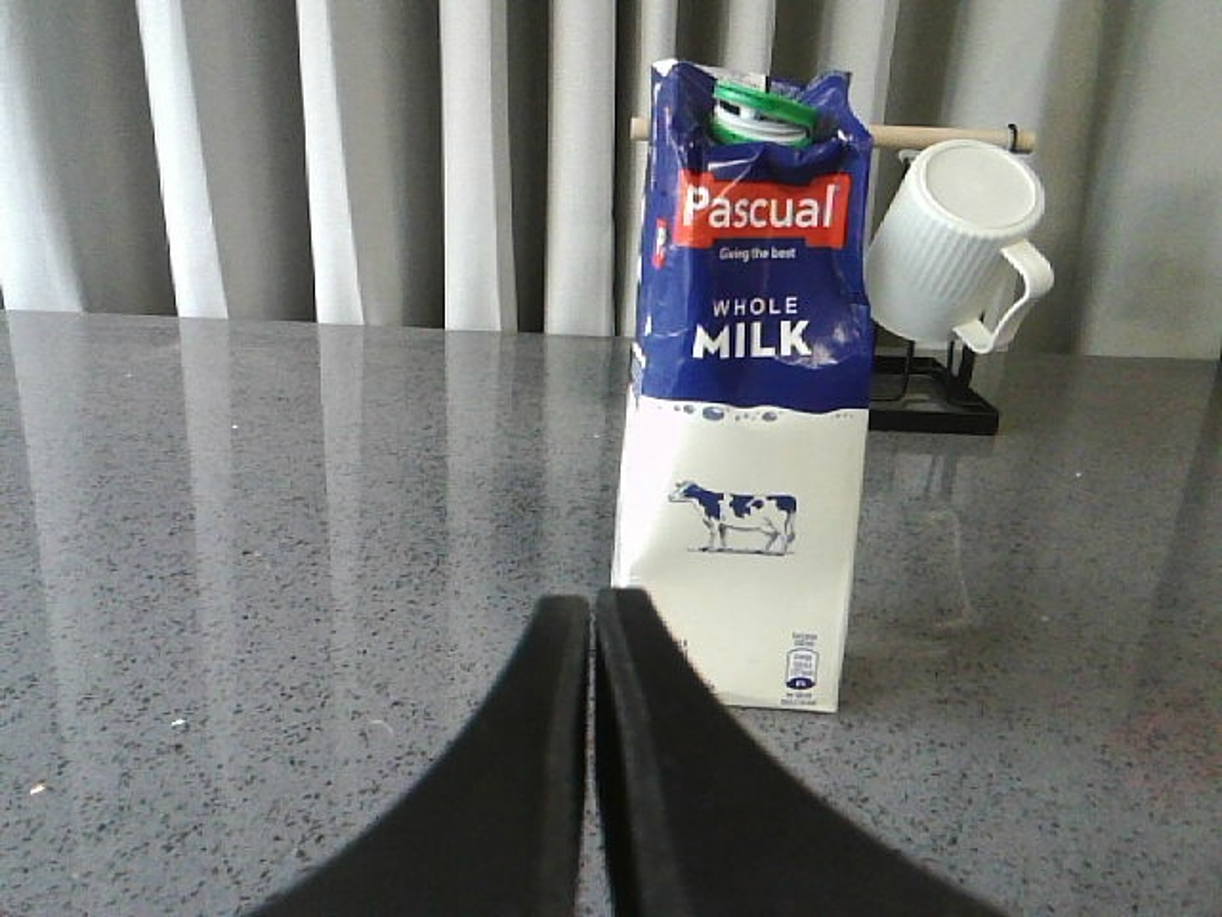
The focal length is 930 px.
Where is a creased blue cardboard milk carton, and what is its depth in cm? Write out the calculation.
Location: (749, 405)
Edges: (634, 377), (868, 396)
Apparent size = √((868 − 634)² + (396 − 377)²) = 235 px
Physical size ≈ 6.8 cm
Depth = focal length × physical size / apparent size = 930 × 6.8 / 235 = 26.9 cm
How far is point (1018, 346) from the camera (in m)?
0.803
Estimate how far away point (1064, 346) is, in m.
0.797
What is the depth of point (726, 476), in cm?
27.3
